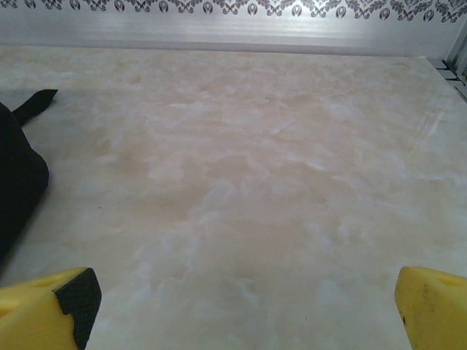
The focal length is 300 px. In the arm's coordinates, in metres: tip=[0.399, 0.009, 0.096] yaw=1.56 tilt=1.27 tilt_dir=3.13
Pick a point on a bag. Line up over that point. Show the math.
Bag: at (18, 180)
Where the gripper would land: below the image
Error right in the image ≈ -0.153 m
Error up in the image ≈ 0.097 m
Image right, in the arm's axes = (cos(yaw), sin(yaw)) = (cos(1.56), sin(1.56)) = (0.011, 1.000)
Image up, in the arm's axes = (-sin(yaw), cos(yaw)) = (-1.000, 0.011)
Move = error right × image right + error up × image up = -0.153 × (0.011, 1.000) + 0.097 × (-1.000, 0.011) = (-0.099, -0.152) m
Target = tip + move = (0.399, 0.009) + (-0.099, -0.152) = (0.300, -0.143) m
Length of the move = √((-0.099)² + (-0.152)²) = 0.181 m
Already lined up (within 0.02 m)? 0.181 ≥ 0.02, so no
